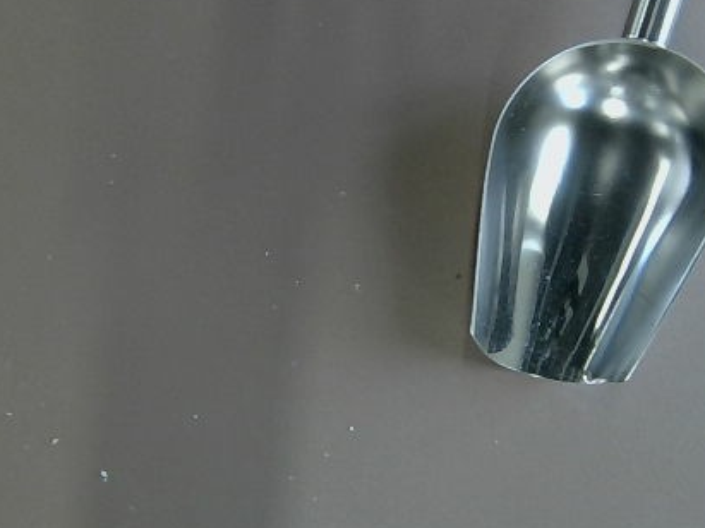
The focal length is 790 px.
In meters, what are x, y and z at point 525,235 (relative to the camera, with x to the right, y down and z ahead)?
(0.073, -0.012, 0.332)

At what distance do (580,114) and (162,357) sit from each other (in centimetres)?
21.1

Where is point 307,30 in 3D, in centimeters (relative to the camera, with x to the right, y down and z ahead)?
(-2.0, -10.6, 35.3)

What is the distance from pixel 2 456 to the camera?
0.37 meters

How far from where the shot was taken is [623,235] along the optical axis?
1.065 ft

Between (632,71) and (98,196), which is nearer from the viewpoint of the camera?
(632,71)

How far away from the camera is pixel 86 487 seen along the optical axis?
0.37 meters

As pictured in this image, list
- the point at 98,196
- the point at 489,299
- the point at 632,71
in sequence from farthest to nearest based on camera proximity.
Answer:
1. the point at 98,196
2. the point at 489,299
3. the point at 632,71

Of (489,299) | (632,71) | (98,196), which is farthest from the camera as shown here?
(98,196)

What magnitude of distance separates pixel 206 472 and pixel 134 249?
4.15 inches

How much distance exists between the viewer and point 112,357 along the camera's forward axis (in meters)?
0.36

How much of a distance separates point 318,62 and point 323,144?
0.122ft

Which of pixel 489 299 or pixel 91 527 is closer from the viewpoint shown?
pixel 489 299

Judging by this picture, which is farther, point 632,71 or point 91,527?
point 91,527

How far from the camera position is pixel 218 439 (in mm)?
364

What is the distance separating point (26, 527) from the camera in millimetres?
370

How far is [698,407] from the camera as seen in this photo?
1.154ft

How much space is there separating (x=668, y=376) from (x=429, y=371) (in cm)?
10.6

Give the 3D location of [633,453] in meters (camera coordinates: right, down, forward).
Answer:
(0.125, 0.084, 0.354)

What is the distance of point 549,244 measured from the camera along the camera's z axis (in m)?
0.33

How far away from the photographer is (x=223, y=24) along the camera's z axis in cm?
35.5

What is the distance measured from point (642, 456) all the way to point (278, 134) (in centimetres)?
21.7

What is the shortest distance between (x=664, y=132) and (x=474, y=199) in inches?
3.34
